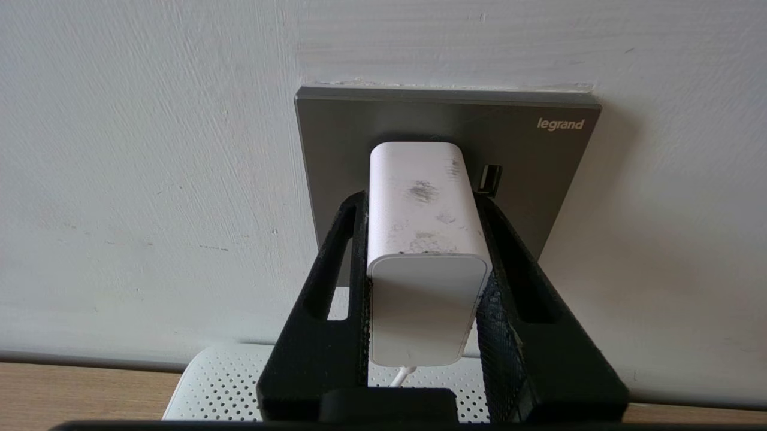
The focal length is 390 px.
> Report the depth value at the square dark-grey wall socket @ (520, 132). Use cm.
Its depth is about 10.9 cm.
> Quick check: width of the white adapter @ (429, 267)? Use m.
It's about 0.028 m across.
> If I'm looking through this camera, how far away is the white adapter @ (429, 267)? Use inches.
3.6 in, roughly.
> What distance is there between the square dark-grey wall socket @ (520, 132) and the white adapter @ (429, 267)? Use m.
About 0.049 m.
